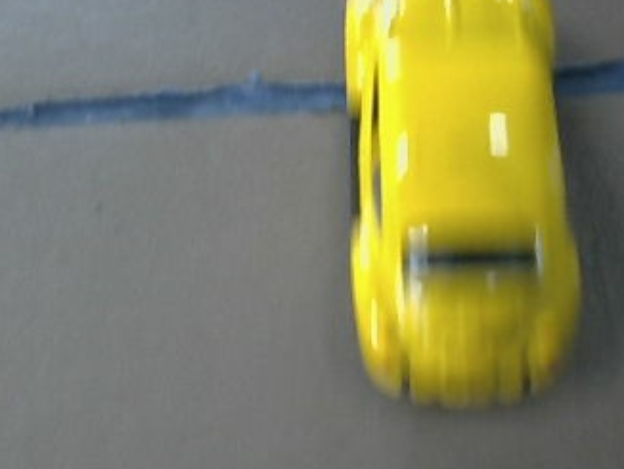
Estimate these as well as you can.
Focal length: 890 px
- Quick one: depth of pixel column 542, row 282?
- 0.173 meters from the camera.
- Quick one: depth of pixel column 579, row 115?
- 0.214 meters from the camera.
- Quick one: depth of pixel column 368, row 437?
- 0.184 meters from the camera.
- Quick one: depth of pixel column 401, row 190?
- 0.175 meters from the camera.
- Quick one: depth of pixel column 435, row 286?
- 0.170 meters from the camera.
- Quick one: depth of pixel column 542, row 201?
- 0.175 meters from the camera.
